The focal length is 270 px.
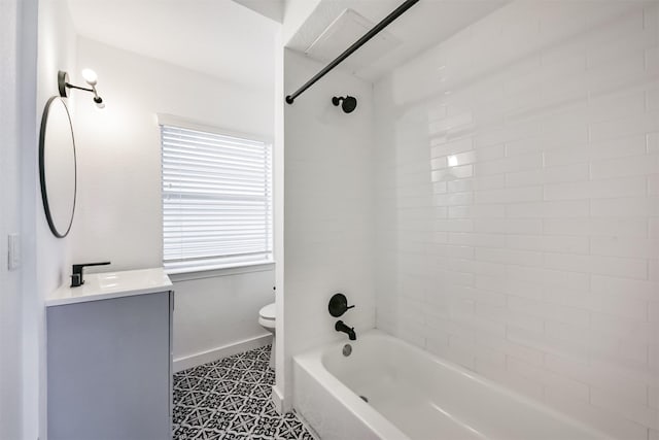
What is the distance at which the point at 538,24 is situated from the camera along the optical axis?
1274mm

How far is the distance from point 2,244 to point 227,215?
5.62 ft

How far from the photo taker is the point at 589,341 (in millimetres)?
1151

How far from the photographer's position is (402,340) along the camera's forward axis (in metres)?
1.92

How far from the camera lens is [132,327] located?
1.36 metres

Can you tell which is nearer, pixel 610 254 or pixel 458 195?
pixel 610 254

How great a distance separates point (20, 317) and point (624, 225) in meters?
2.28

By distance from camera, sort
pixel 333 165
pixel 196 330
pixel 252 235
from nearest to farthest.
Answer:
pixel 333 165 < pixel 196 330 < pixel 252 235

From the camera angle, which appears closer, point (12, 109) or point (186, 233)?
point (12, 109)

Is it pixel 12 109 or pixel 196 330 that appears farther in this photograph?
pixel 196 330

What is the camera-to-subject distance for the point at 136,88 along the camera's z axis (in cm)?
203

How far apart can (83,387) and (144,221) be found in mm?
1126

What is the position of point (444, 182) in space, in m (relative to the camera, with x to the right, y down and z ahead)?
(0.70, -0.23, 1.67)

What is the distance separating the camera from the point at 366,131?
208 cm

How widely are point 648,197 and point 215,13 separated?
2298 mm

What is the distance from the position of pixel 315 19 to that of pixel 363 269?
63.6 inches

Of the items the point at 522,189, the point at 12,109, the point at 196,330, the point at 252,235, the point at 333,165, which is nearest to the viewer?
the point at 12,109

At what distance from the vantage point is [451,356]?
1652 millimetres

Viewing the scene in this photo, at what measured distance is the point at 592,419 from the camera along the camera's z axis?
114cm

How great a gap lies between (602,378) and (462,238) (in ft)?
2.61

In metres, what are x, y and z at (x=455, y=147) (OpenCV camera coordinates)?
(0.74, -0.42, 1.60)

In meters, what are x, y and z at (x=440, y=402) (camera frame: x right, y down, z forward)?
(0.66, 1.08, 1.61)

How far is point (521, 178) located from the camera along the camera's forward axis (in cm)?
133
